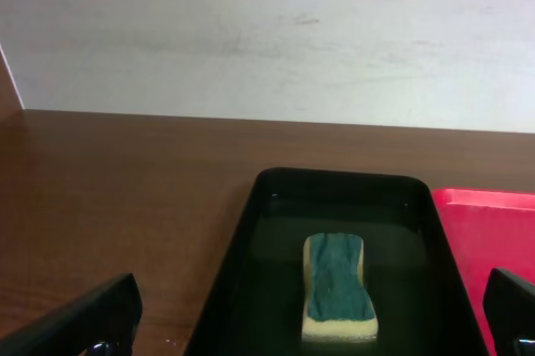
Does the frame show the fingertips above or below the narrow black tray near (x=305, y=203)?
below

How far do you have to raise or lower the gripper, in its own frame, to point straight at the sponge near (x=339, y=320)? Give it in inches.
down by 5.5 in

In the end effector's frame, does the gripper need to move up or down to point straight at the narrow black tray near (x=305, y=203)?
down

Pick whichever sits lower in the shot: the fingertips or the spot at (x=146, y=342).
the spot at (x=146, y=342)

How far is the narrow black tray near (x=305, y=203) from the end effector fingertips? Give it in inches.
12.4 in

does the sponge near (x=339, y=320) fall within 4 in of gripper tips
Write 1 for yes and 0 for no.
0

